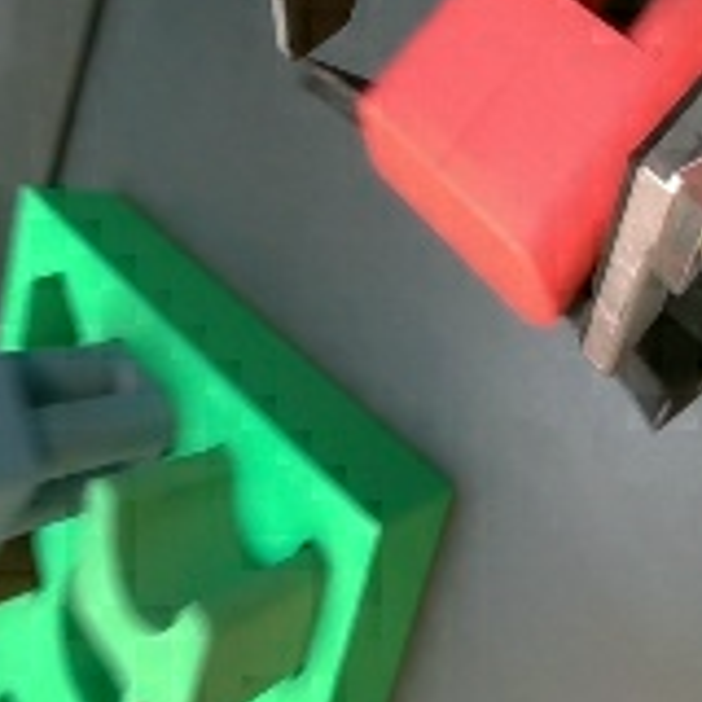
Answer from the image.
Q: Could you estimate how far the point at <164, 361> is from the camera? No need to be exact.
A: 280 millimetres, roughly.
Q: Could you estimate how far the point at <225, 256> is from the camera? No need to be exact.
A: 327 millimetres, roughly.
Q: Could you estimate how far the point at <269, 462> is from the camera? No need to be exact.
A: 247 millimetres, roughly.
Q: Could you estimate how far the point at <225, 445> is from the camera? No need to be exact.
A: 261 millimetres, roughly.
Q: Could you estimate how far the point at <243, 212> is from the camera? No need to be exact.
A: 319 millimetres, roughly.
